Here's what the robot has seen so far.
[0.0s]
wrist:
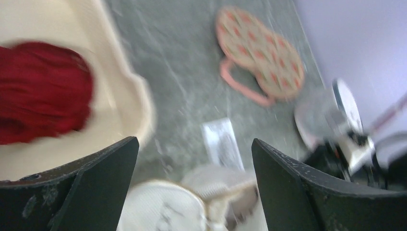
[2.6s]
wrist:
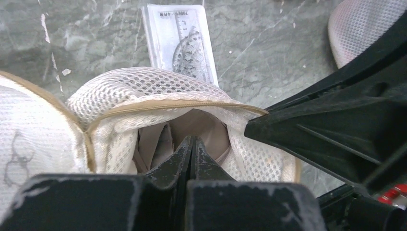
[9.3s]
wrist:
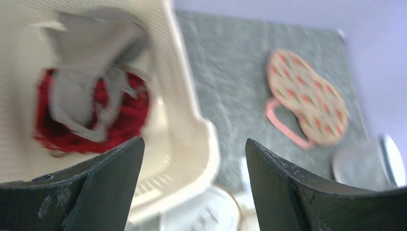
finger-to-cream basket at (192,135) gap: 0.165 meters
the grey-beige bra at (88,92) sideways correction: left: 0.181 meters
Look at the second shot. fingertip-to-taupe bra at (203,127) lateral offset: right: 0.007 meters
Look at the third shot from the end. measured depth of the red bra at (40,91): 0.326 meters
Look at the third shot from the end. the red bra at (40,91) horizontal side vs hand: left
